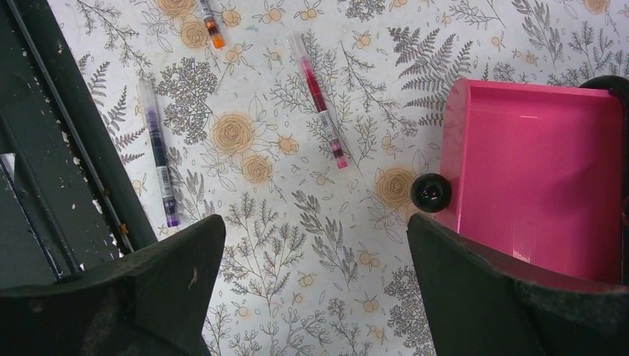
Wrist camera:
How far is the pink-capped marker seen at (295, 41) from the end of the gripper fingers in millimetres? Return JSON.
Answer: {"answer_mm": 231}
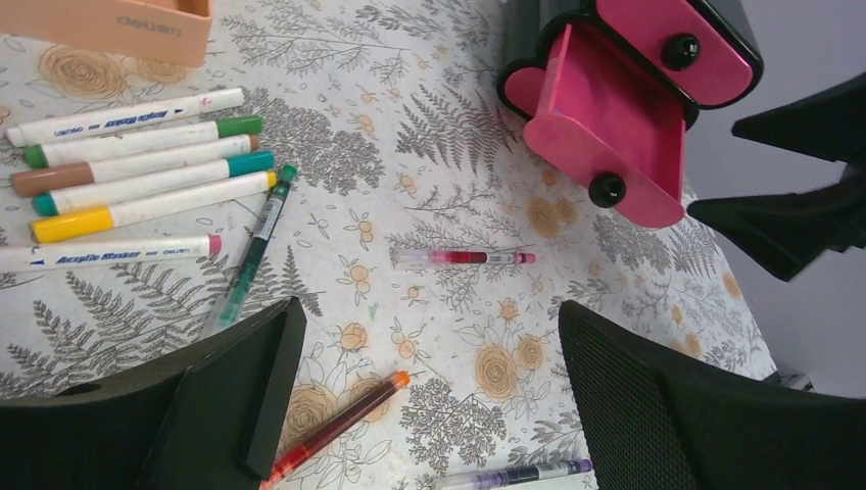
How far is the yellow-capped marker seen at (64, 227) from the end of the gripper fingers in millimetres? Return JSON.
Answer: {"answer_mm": 192}
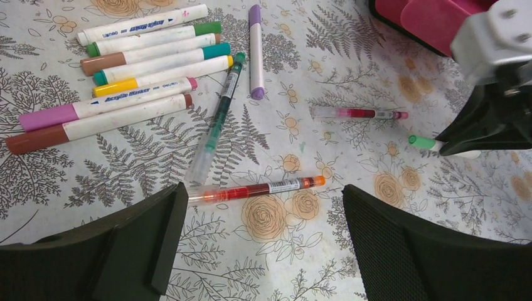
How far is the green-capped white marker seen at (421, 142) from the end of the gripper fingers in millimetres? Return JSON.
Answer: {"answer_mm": 226}
